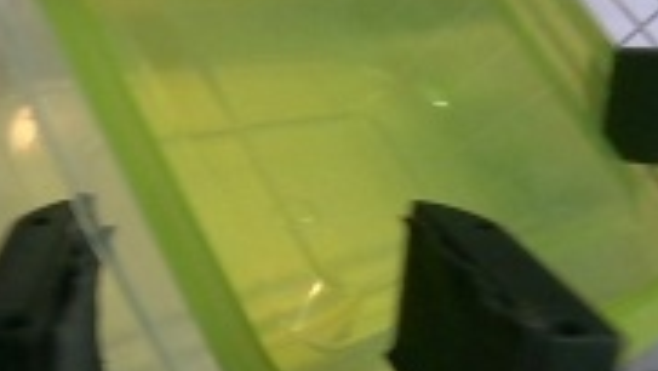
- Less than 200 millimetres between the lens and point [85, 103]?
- yep
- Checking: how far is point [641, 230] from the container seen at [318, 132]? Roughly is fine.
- They're about 78 millimetres apart.
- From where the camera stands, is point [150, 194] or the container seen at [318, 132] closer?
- It's point [150, 194].
